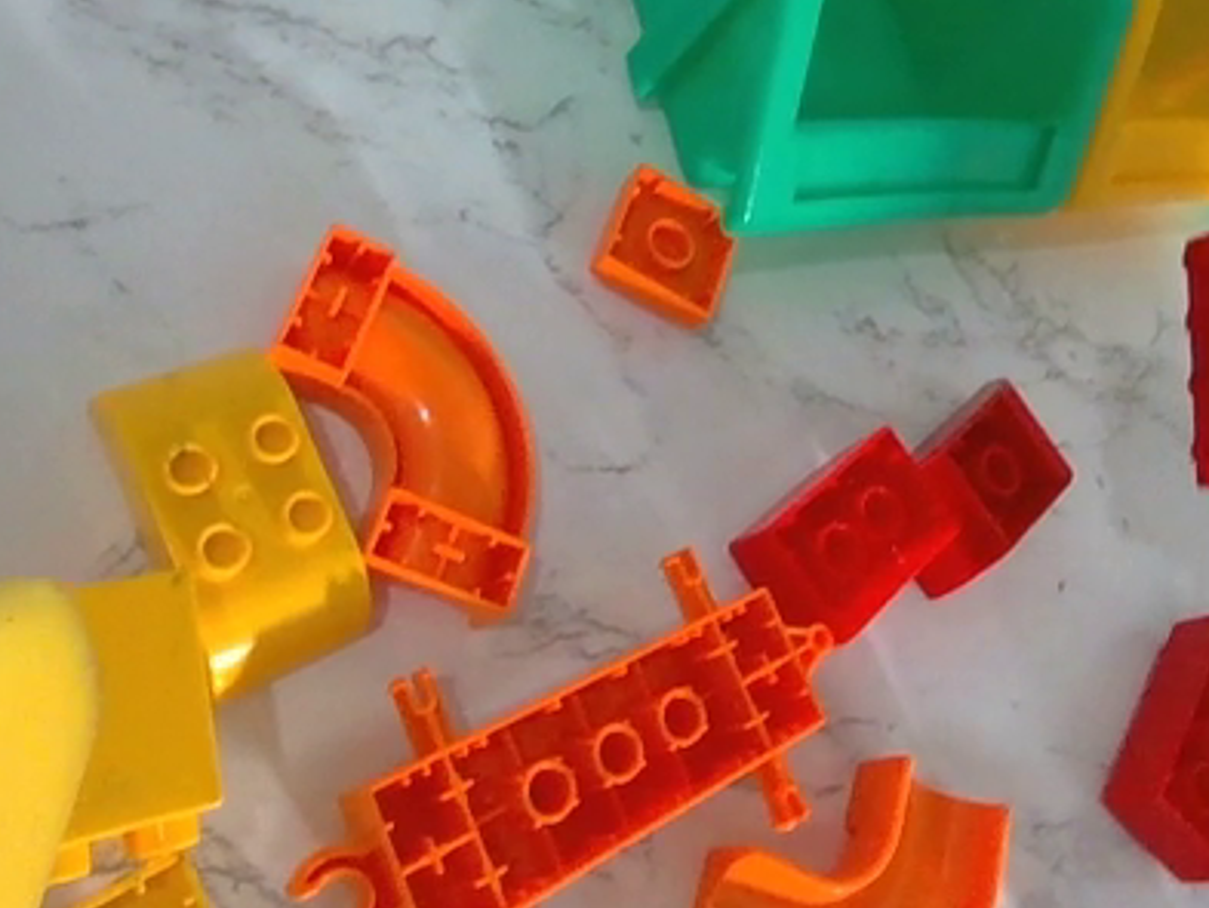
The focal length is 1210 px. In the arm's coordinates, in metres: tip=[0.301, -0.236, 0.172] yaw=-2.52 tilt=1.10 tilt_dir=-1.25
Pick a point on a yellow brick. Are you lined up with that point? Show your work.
Yellow brick: at (241, 515)
Spot straight below the gripper: (250, 798)
Offset right in the image ≈ -0.014 m
Offset up in the image ≈ 0.046 m
Image right, in the arm's axes = (cos(yaw), sin(yaw)) = (cos(-2.52), sin(-2.52)) = (-0.813, -0.582)
Image up, in the arm's axes = (-sin(yaw), cos(yaw)) = (0.582, -0.813)
Move = offset right * image right + offset up * image up = -0.014 * (-0.813, -0.582) + 0.046 * (0.582, -0.813) = (0.038, -0.029) m
Target = tip + move = (0.301, -0.236) + (0.038, -0.029) = (0.339, -0.265) m
Length of the move = sqrt(0.038^2 + (-0.029)^2) = 0.048 m
Lined up (within 0.02 m)? 0.048 >= 0.02, so no
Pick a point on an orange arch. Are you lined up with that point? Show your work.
Orange arch: at (853, 900)
Spot straight below the gripper: (250, 798)
Offset right in the image ≈ 0.126 m
Offset up in the image ≈ -0.014 m
Image right, in the arm's axes = (cos(yaw), sin(yaw)) = (cos(-2.52), sin(-2.52)) = (-0.813, -0.582)
Image up, in the arm's axes = (-sin(yaw), cos(yaw)) = (0.582, -0.813)
Move = offset right * image right + offset up * image up = 0.126 * (-0.813, -0.582) + (-0.014) * (0.582, -0.813) = (-0.111, -0.062) m
Target = tip + move = (0.301, -0.236) + (-0.111, -0.062) = (0.190, -0.298) m
Length of the move = sqrt((-0.111)^2 + (-0.062)^2) = 0.127 m
Lined up (within 0.02 m)? 0.127 >= 0.02, so no
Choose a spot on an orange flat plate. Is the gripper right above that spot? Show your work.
Orange flat plate: at (595, 764)
Spot straight below the gripper: (250, 798)
Offset right in the image ≈ 0.058 m
Offset up in the image ≈ 0.007 m
Image right, in the arm's axes = (cos(yaw), sin(yaw)) = (cos(-2.52), sin(-2.52)) = (-0.813, -0.582)
Image up, in the arm's axes = (-sin(yaw), cos(yaw)) = (0.582, -0.813)
Move = offset right * image right + offset up * image up = 0.058 * (-0.813, -0.582) + 0.007 * (0.582, -0.813) = (-0.043, -0.039) m
Target = tip + move = (0.301, -0.236) + (-0.043, -0.039) = (0.258, -0.275) m
Length of the move = sqrt((-0.043)^2 + (-0.039)^2) = 0.058 m
Lined up (within 0.02 m)? 0.058 >= 0.02, so no
